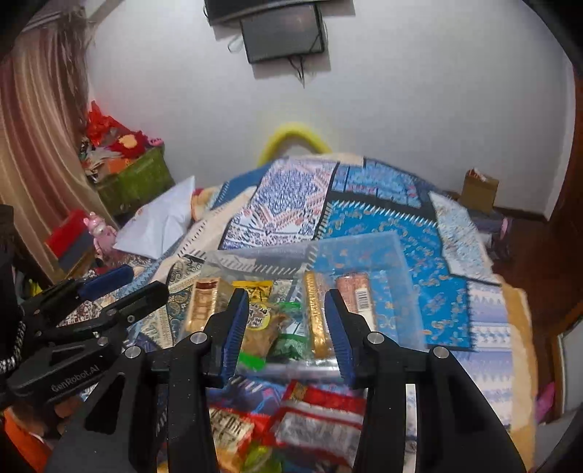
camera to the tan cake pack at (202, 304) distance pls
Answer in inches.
9.6
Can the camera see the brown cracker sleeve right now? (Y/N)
Y
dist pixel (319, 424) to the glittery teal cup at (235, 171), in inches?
Not found
